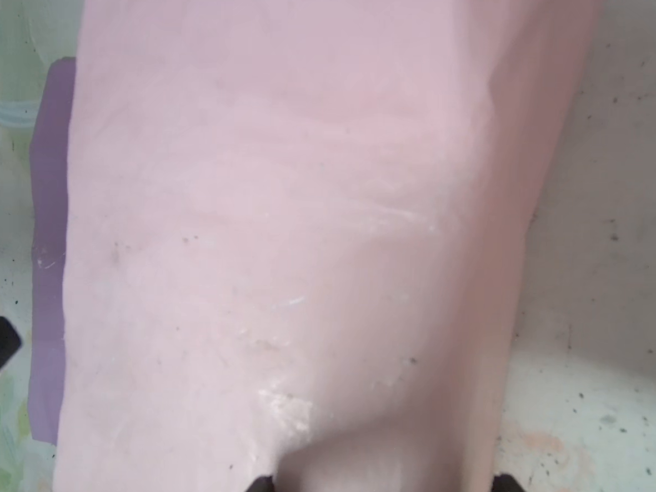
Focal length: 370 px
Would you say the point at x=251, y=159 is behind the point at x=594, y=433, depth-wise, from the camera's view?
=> no
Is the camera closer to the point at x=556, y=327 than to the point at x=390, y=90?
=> no
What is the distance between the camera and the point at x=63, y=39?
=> 307 mm
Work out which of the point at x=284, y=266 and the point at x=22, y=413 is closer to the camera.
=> the point at x=284, y=266
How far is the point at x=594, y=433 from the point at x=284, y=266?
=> 119 mm
